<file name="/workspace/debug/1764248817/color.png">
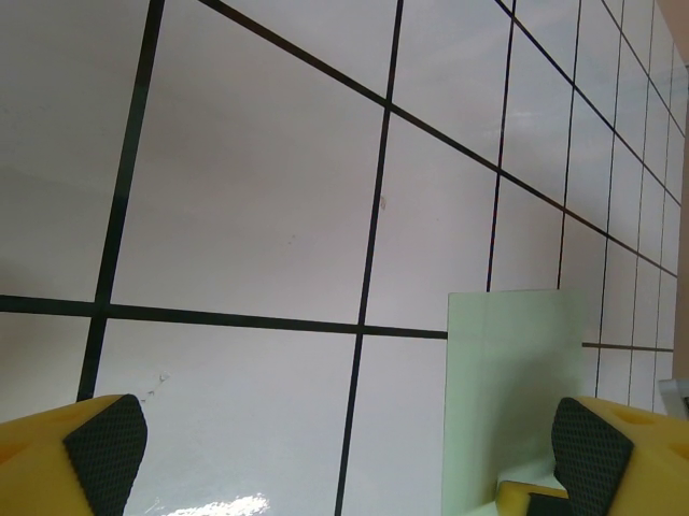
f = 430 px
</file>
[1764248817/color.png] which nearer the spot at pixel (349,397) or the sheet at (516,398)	the spot at pixel (349,397)
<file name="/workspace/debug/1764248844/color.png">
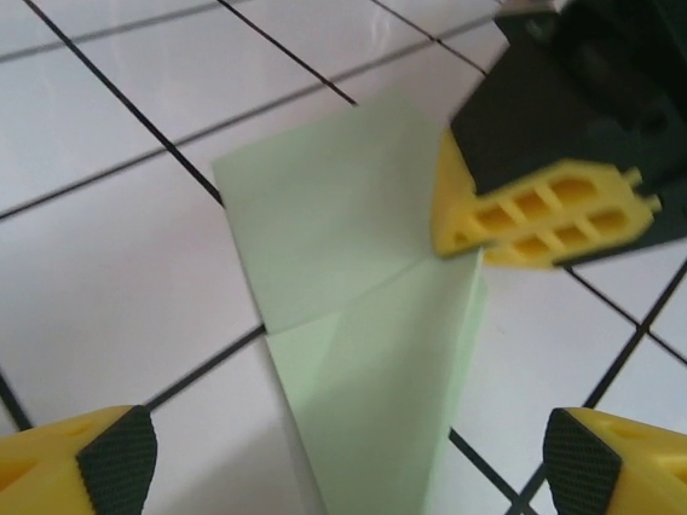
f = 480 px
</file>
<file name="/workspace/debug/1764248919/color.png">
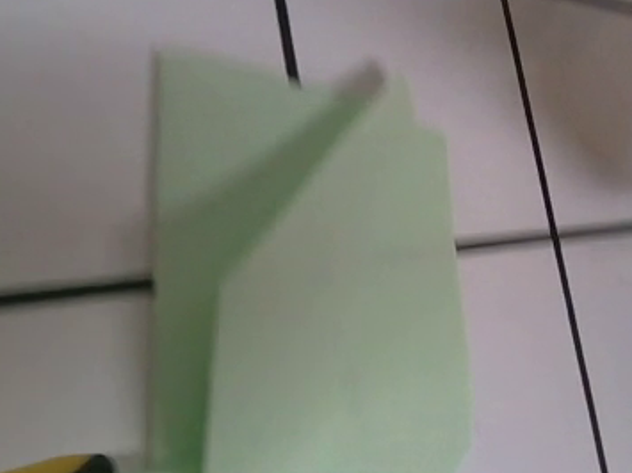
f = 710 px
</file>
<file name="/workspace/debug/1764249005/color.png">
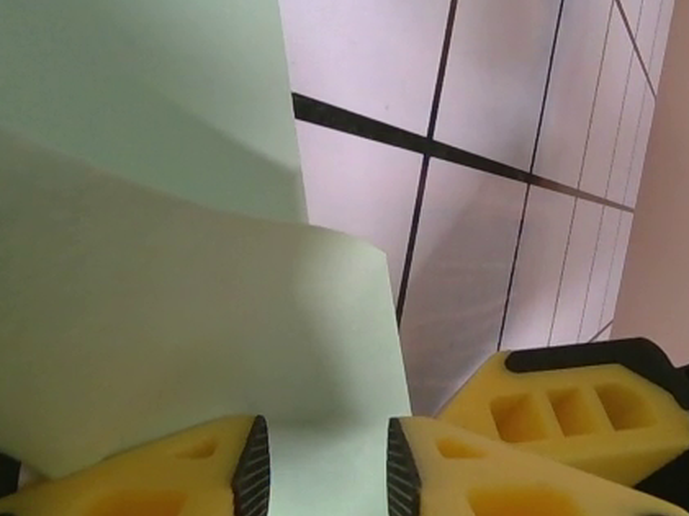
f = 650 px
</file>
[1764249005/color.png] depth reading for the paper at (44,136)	6.3 centimetres
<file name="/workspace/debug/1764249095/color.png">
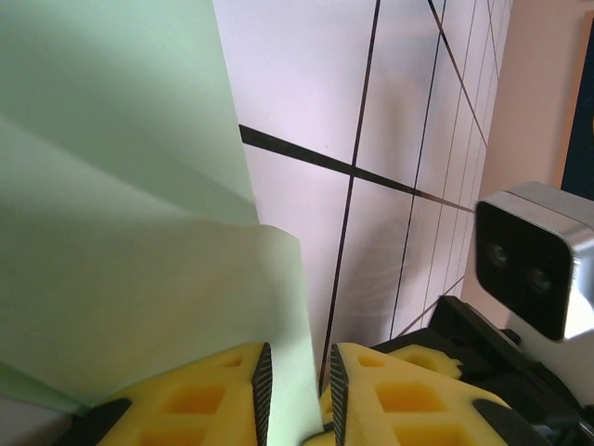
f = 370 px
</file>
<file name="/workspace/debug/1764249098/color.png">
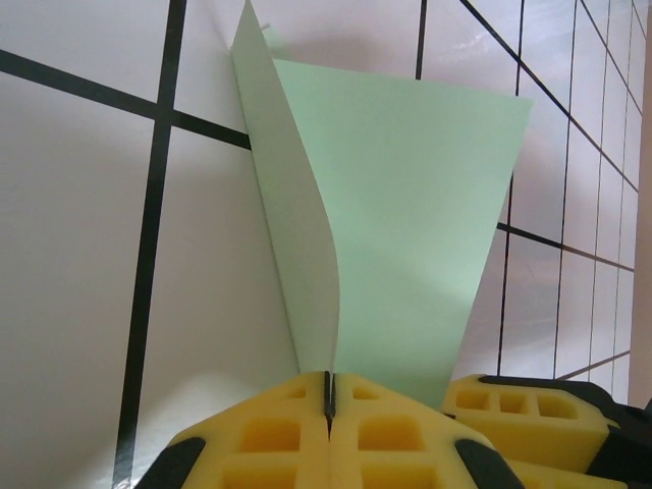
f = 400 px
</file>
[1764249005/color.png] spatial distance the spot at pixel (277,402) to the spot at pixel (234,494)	2.8 centimetres
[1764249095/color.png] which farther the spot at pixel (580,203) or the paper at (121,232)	the spot at pixel (580,203)
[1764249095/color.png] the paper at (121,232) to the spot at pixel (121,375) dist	2.7 centimetres
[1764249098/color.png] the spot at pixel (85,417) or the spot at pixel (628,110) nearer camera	the spot at pixel (85,417)
